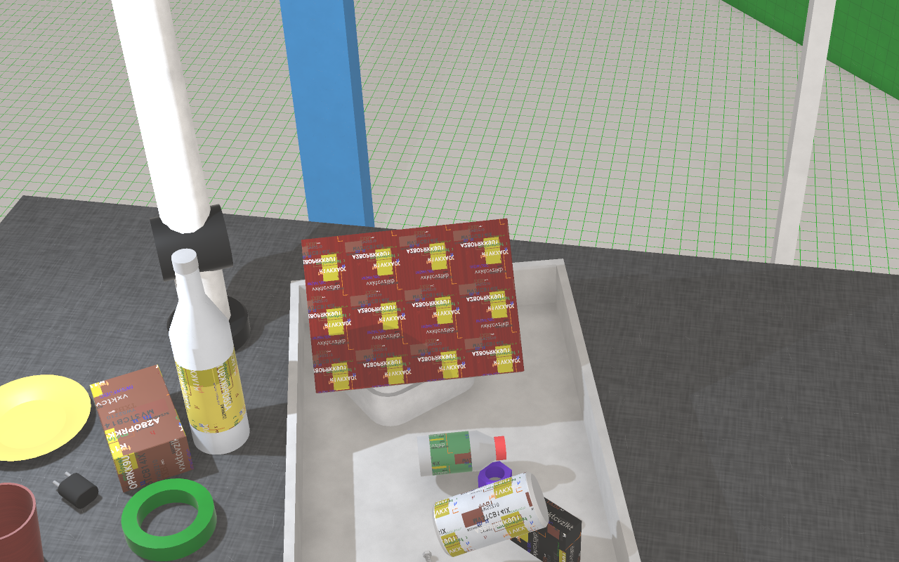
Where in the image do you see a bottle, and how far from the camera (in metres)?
(458, 452), 1.567 metres

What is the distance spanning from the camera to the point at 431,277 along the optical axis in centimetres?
164.5

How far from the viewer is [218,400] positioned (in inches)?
63.49

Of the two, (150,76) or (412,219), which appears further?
(412,219)

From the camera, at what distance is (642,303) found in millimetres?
1881

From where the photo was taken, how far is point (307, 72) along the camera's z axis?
10.295 feet

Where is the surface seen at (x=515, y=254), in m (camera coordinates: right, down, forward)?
(0.104, -0.042, 1.989)

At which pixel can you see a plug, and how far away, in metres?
(77,489), 1.596 metres

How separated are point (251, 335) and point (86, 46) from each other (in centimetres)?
301.5

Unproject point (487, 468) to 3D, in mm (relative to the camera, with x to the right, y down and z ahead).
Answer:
(49, 238, 1600)

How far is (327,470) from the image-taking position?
1636 mm

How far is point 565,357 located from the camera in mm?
1789

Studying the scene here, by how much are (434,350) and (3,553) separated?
1.878 ft

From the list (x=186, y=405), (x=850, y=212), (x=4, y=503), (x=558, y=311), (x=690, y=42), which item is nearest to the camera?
(x=4, y=503)

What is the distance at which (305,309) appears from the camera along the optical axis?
73.05 inches

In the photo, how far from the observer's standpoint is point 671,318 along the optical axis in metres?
1.85

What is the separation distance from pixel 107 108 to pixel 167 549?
9.596 feet

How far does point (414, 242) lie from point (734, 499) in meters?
0.52
